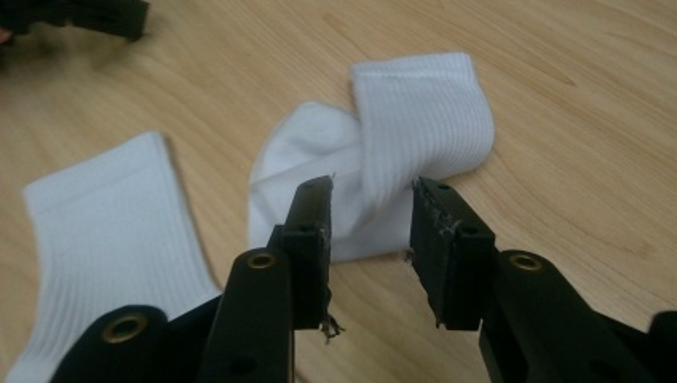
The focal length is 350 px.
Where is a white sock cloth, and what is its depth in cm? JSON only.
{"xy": [419, 133], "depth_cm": 15.5}
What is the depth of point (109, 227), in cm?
16.8
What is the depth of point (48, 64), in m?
0.220
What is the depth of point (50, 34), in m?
0.231
